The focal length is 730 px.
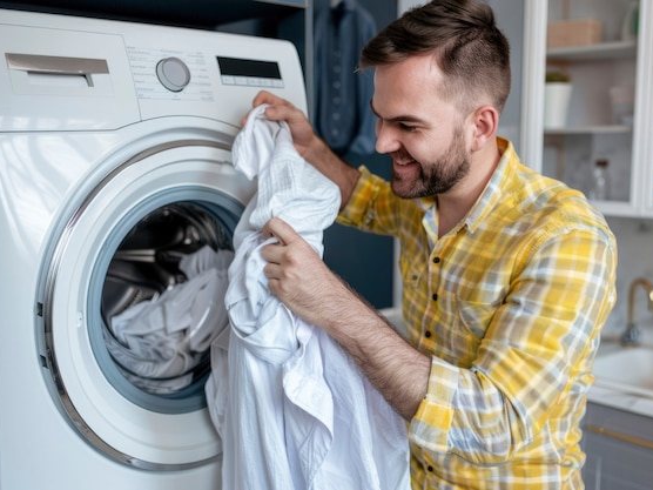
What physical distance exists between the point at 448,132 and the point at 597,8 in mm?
1236

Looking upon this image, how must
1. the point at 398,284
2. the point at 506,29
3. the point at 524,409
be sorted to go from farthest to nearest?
the point at 398,284
the point at 506,29
the point at 524,409

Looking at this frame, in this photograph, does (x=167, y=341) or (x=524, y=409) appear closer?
(x=524, y=409)

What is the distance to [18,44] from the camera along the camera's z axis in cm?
115

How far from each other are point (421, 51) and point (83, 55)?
563 millimetres

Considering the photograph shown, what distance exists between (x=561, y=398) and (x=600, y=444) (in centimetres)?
78

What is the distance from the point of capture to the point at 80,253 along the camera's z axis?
1.21 metres

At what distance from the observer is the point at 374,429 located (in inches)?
51.8

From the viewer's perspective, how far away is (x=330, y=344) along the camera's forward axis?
1262mm

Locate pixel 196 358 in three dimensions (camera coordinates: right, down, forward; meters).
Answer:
(-0.27, 0.24, 1.53)

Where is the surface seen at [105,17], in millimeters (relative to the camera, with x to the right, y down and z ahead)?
(-506, -521, 1684)

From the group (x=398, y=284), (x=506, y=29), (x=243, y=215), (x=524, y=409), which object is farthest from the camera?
(x=398, y=284)

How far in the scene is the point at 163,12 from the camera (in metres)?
1.63

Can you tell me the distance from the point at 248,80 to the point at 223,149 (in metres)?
0.15

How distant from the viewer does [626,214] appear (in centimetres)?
216

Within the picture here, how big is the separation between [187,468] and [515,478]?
24.1 inches

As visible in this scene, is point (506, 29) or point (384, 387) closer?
point (384, 387)

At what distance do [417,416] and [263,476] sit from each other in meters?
0.34

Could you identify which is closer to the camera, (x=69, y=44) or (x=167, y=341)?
(x=69, y=44)

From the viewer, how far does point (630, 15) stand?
2.13m

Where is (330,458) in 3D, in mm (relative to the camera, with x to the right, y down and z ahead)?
(7, 377, 1290)

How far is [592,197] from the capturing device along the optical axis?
2301mm

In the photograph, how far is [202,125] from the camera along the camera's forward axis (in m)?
1.34
